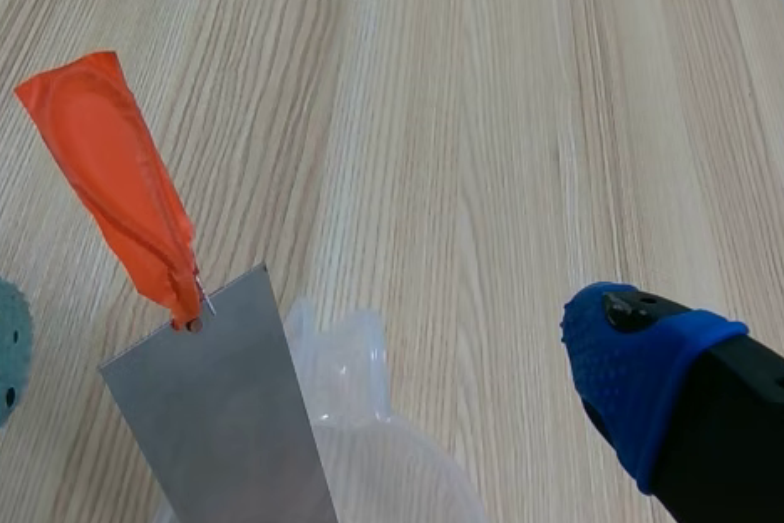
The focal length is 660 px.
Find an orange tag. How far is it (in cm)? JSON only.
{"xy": [79, 103], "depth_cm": 11.7}
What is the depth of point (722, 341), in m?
0.080
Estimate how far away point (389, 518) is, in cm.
22.6
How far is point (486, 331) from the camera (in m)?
0.319
